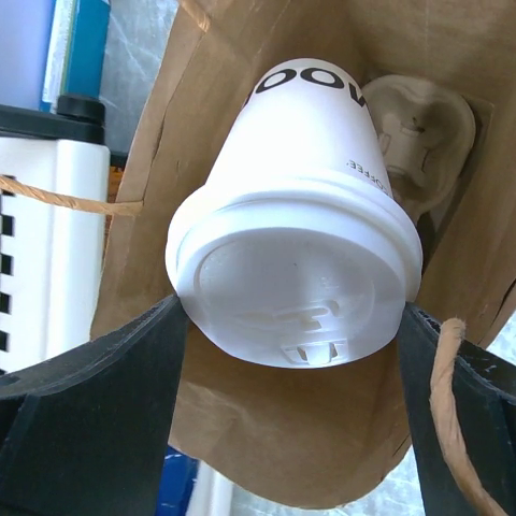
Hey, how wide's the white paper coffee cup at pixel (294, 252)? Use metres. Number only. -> 0.079
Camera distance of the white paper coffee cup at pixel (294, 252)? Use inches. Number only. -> 5.0
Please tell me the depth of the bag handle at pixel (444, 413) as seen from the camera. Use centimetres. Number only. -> 9.4
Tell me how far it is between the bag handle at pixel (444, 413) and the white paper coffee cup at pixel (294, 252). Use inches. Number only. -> 2.4
